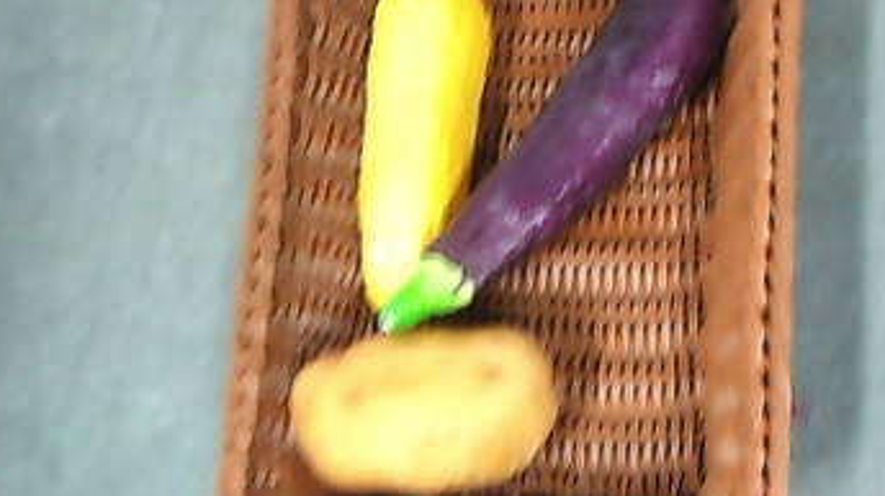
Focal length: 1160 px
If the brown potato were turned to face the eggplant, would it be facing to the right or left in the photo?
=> right
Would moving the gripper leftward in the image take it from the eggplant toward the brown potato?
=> yes
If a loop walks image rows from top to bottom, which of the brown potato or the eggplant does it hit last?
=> the brown potato
